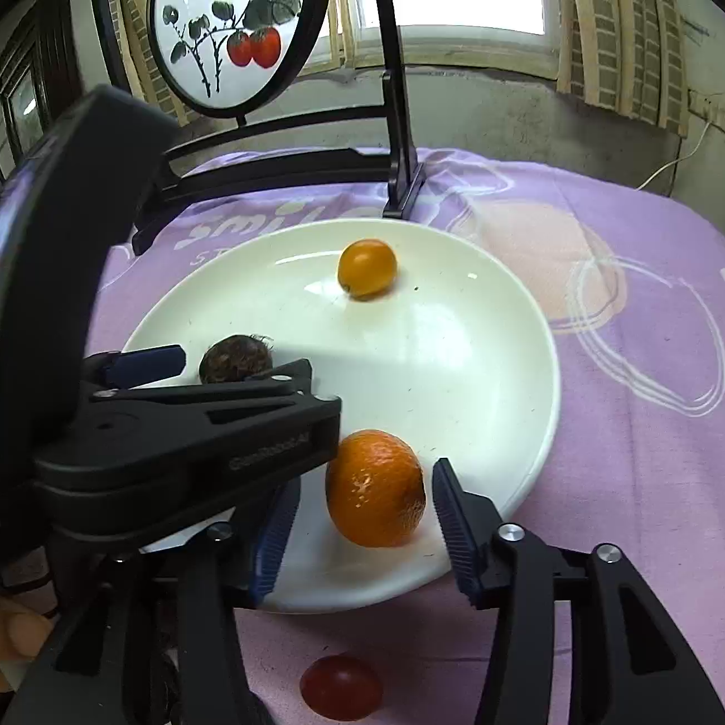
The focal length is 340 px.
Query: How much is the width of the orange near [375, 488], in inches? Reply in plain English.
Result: The real-world width of the orange near [375, 488] is close to 1.4 inches.
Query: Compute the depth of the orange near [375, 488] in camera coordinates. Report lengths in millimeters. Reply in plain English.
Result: In camera coordinates, the orange near [375, 488] has a depth of 108 millimeters.
